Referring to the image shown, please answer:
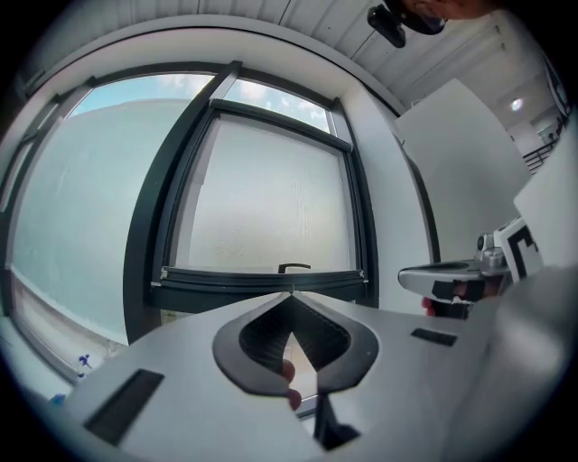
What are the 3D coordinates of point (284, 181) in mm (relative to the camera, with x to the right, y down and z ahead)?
(-22, -222, 615)

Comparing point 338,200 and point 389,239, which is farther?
point 338,200

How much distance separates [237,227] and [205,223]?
11.7 centimetres

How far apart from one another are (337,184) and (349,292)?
1.932 feet

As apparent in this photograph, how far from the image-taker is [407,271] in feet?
0.536

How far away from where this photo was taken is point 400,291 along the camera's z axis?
1.499ft

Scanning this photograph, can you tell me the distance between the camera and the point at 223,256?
1.479ft

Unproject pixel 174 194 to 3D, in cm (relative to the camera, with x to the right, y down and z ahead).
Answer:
(-36.7, -11.3, 35.9)

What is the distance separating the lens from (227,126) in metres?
0.562

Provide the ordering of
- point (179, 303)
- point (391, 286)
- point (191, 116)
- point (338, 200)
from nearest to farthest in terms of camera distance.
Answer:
point (179, 303), point (191, 116), point (391, 286), point (338, 200)

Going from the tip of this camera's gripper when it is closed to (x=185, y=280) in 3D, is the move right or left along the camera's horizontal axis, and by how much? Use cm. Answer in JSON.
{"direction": "left", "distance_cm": 31.9}

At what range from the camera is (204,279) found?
366 mm

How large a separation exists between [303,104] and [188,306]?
1453 millimetres

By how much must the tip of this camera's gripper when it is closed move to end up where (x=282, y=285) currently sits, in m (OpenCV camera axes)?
(-0.030, 0.143, 0.345)

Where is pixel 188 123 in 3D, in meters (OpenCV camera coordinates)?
(-0.391, -0.415, 0.379)

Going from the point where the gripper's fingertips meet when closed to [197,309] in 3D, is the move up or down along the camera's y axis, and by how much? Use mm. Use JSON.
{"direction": "down", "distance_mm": 189}

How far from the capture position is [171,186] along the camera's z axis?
35.3 cm

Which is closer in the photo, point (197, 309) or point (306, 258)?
point (197, 309)

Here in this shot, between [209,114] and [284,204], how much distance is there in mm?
550

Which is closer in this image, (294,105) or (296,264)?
(296,264)

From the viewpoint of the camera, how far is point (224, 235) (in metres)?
0.468

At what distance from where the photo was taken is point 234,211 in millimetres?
500

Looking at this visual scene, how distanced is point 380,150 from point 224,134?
81.9 cm

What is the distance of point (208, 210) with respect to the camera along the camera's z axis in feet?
1.515

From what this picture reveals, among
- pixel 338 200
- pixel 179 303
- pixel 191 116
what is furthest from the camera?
pixel 338 200

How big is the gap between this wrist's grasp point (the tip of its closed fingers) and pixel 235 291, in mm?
353

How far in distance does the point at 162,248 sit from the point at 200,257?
0.129 m
